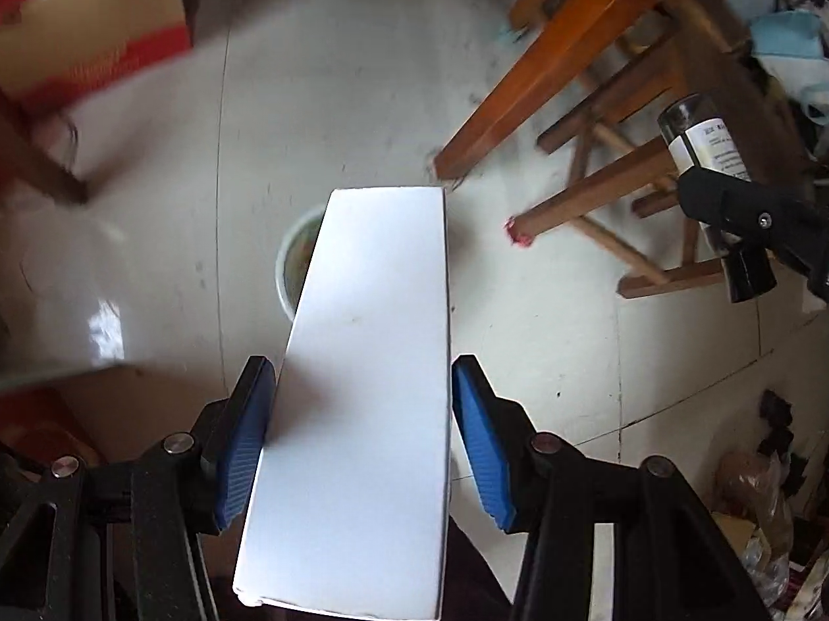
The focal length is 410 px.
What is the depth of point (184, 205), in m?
0.632
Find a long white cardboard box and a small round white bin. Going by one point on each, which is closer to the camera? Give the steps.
Long white cardboard box: at (363, 400), depth: about 10.3 cm
Small round white bin: at (294, 261), depth: about 50.7 cm
Depths: 10.3 < 50.7
Closer: long white cardboard box
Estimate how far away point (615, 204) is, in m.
0.781
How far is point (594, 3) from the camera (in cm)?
25.4
